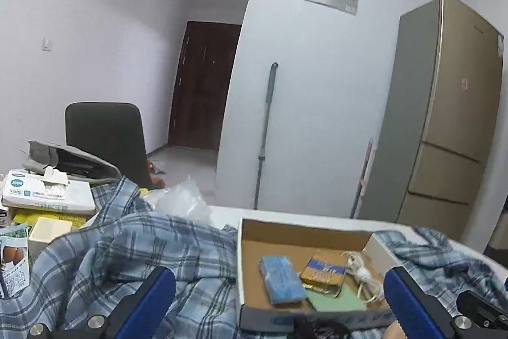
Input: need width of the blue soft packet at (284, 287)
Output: 4.0 cm
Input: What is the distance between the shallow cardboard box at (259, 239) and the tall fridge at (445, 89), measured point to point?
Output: 108.5 cm
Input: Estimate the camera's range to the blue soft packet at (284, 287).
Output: 27.4 cm
